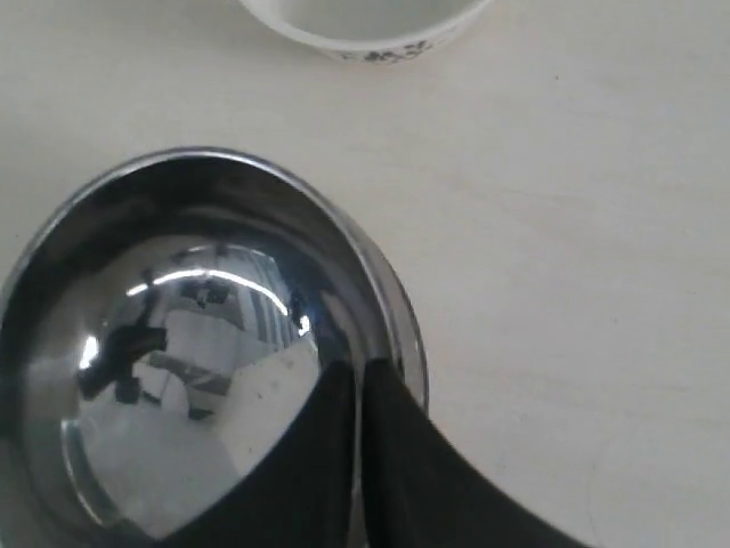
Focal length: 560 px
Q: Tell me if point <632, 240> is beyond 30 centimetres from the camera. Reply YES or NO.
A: NO
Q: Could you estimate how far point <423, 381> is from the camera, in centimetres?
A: 21.6 centimetres
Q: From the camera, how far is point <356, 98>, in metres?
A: 0.254 metres
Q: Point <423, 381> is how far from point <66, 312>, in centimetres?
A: 12.5 centimetres
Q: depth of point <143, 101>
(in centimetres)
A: 27.2 centimetres
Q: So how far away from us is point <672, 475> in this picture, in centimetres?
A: 19.6 centimetres
